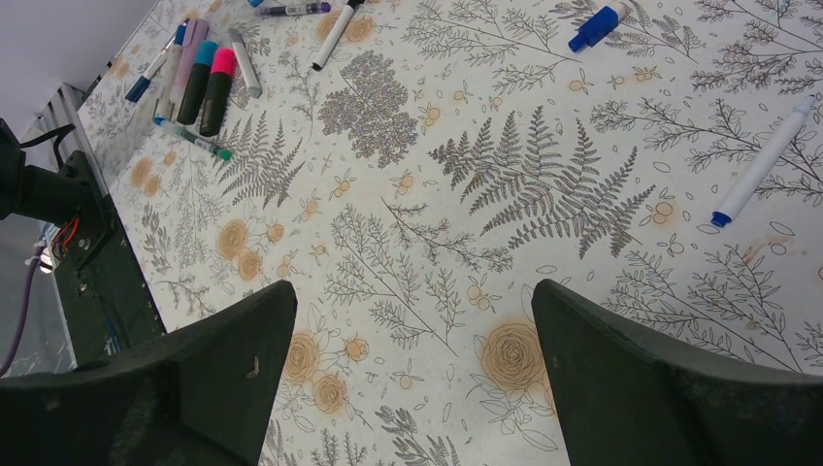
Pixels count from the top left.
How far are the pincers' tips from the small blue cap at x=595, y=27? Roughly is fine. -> 25 centimeters
